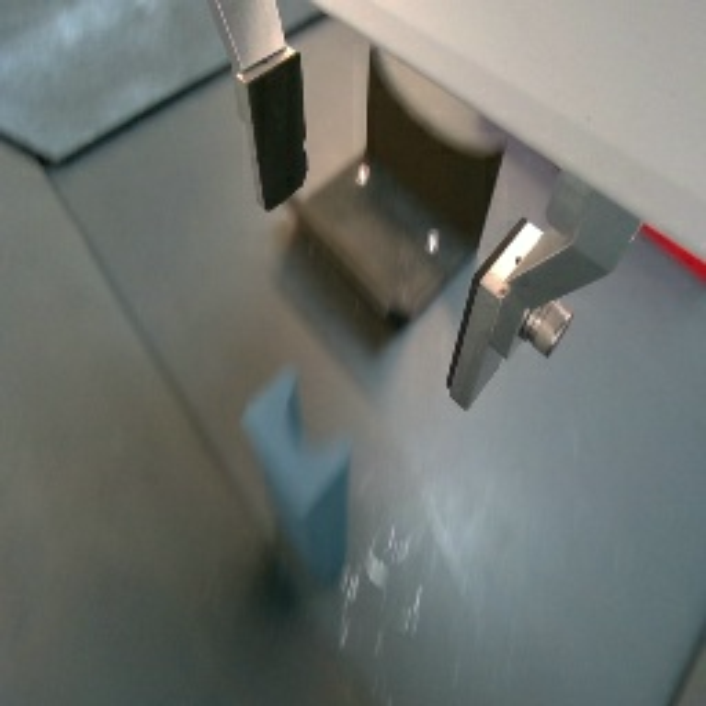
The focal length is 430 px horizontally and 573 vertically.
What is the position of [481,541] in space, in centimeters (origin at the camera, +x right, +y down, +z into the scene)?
(7.7, 8.0, 24.1)

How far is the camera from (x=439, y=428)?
27.1 centimetres

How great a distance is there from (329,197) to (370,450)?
16.5 centimetres

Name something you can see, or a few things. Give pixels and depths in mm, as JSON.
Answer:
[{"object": "block", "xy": [299, 497], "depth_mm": 150}]

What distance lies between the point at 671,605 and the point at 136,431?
11.60 inches

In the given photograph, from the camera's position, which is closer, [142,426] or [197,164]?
[142,426]

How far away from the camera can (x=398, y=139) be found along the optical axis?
1.100 ft

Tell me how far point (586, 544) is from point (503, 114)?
0.750 feet

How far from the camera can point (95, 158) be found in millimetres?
379

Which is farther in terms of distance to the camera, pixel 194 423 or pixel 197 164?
pixel 197 164

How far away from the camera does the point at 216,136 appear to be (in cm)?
39.2

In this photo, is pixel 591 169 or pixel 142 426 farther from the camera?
pixel 142 426

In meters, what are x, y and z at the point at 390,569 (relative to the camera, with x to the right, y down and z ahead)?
(0.025, 0.089, 0.235)

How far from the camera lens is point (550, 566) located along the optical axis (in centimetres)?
23.6

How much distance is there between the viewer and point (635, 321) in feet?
1.00

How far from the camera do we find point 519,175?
369mm

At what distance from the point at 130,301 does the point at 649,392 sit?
0.36 metres

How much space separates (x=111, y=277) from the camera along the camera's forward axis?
0.32 m
